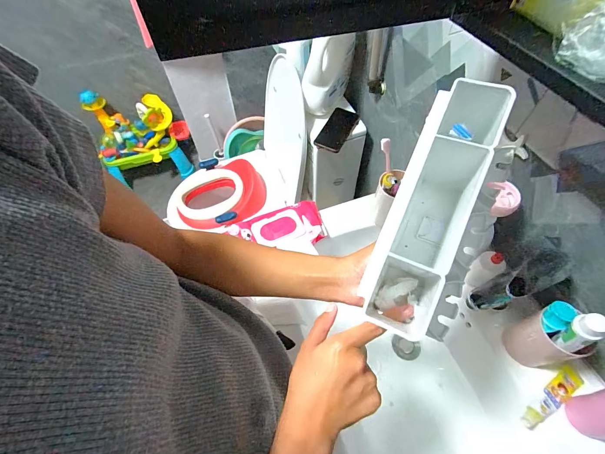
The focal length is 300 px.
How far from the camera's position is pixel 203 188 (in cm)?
112.4

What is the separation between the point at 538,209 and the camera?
474mm

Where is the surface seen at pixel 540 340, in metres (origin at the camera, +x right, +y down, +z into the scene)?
(0.345, 0.165, 0.431)

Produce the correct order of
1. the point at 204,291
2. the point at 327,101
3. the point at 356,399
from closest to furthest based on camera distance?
the point at 356,399 → the point at 204,291 → the point at 327,101

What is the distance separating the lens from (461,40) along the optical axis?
1.675 ft

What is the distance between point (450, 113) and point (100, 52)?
1.67 m

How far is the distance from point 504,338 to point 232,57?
4.395ft

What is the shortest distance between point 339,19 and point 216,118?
4.550ft

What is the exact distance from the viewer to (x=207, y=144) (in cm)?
165.0

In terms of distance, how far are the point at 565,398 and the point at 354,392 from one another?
39.8 cm

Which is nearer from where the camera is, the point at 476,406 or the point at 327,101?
the point at 476,406

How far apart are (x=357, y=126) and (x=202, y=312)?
688 mm

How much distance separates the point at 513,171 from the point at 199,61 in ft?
4.39

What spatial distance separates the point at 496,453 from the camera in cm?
48.3

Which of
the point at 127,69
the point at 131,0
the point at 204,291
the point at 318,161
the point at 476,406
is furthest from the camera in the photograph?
the point at 127,69

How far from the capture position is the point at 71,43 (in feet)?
4.39

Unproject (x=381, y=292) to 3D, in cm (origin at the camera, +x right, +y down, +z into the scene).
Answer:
(8.6, 7.1, 32.2)

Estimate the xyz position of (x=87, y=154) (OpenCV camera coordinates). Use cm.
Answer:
(-15.8, -5.3, 21.7)

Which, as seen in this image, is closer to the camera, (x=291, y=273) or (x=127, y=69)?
(x=291, y=273)

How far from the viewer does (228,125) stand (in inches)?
62.00

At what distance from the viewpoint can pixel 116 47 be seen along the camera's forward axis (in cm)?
135.0

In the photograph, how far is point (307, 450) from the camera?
263 millimetres

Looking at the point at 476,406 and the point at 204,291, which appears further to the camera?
the point at 476,406
